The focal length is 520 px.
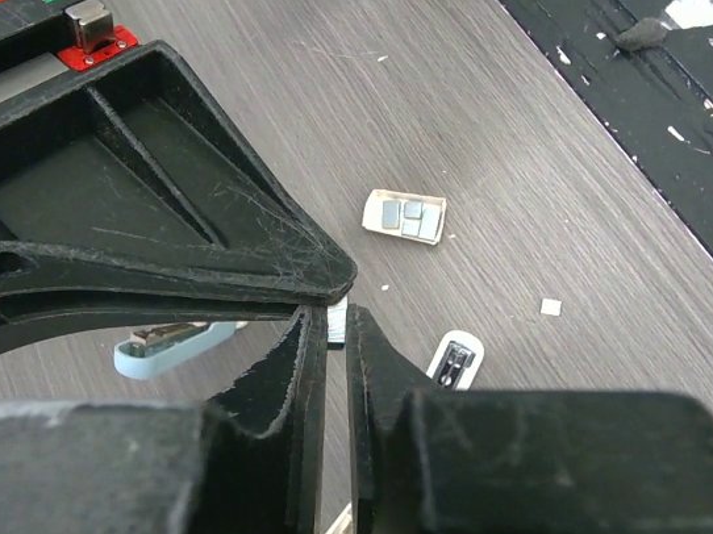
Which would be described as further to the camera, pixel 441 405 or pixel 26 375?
pixel 26 375

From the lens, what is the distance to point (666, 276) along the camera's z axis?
33.4 centimetres

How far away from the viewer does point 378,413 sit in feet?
0.24

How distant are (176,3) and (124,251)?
46.1 cm

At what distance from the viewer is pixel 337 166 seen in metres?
0.41

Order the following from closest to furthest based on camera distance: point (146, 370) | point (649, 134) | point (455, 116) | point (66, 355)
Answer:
point (146, 370), point (649, 134), point (455, 116), point (66, 355)

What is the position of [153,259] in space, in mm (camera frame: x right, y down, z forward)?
(-48, -2, 120)

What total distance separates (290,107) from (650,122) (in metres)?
0.27

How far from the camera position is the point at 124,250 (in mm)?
119

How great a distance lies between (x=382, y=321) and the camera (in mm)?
383

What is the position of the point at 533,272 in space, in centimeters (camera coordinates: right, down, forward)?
(12.2, 0.4, 35.7)

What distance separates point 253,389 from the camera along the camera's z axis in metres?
0.09

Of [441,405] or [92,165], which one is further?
[92,165]

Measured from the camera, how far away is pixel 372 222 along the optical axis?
385 millimetres

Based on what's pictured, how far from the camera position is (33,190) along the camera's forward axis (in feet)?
0.39

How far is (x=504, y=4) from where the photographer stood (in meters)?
0.39

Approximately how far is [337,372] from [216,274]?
275 millimetres

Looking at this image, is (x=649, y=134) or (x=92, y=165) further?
(x=649, y=134)

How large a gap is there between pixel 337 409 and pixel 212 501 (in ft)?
1.18

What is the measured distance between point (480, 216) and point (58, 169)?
0.30 m

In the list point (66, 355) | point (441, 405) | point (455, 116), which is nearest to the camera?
point (441, 405)

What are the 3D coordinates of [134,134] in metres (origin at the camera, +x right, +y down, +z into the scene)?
(-0.058, -0.034, 0.132)

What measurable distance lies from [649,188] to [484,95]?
13.2cm
